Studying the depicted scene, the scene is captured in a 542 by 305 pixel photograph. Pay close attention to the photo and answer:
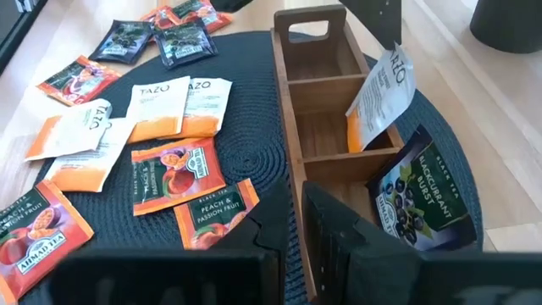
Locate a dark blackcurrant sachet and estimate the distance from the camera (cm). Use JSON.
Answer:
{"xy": [420, 199], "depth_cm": 15.3}

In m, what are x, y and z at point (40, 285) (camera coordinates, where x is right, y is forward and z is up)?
(-0.168, 0.198, -0.096)

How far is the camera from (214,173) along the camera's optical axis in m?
0.24

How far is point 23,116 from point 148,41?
166 millimetres

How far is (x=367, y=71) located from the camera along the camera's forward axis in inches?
9.09

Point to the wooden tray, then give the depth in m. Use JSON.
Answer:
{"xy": [326, 127], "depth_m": 0.253}

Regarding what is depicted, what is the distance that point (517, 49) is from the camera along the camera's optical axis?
29.9 cm

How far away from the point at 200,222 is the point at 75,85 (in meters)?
0.24

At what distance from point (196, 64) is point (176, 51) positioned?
0.03m

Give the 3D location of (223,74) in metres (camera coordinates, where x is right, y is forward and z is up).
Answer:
(-0.056, 0.315, 0.088)

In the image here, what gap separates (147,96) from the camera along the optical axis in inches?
11.82

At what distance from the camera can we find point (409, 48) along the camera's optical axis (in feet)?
1.05

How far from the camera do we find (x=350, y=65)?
26.0 centimetres

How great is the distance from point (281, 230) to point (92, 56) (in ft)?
1.29

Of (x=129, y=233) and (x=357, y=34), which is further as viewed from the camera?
(x=357, y=34)

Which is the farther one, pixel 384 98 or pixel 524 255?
pixel 384 98

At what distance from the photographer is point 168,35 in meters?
0.36

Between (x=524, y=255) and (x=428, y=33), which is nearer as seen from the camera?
(x=524, y=255)

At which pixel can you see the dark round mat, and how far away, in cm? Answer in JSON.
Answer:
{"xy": [246, 144], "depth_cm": 25.8}

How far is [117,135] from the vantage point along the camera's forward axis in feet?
0.87
